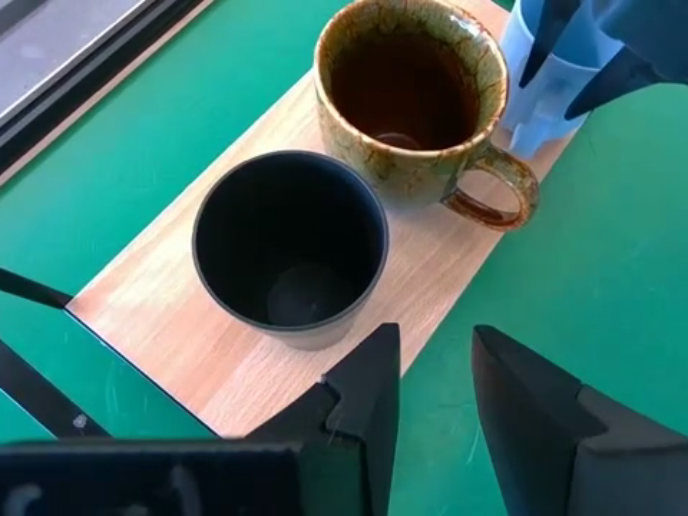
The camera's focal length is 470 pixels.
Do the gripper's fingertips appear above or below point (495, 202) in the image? below
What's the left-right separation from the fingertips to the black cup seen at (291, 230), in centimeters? left 6.9
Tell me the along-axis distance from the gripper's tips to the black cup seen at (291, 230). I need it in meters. 0.155
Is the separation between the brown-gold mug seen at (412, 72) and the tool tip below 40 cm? yes
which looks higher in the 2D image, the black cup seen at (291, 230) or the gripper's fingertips the black cup seen at (291, 230)
